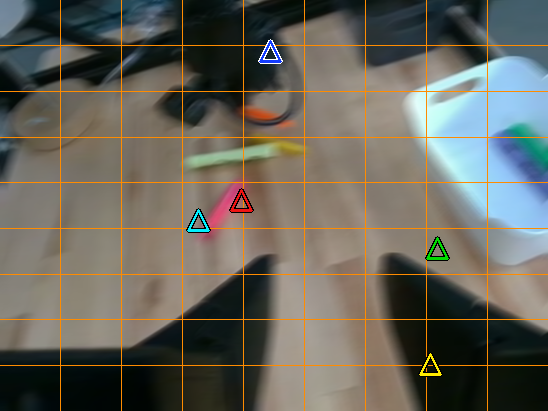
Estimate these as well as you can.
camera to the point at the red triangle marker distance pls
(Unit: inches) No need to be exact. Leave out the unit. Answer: 18
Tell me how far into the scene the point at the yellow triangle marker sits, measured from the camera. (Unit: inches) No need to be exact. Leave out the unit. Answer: 3
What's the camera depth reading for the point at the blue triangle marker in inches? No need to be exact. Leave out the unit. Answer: 16
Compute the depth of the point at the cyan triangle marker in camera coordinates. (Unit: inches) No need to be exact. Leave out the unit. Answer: 18
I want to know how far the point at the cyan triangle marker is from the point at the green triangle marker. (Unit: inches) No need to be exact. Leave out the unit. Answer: 11
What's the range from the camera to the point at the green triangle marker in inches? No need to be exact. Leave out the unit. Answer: 15
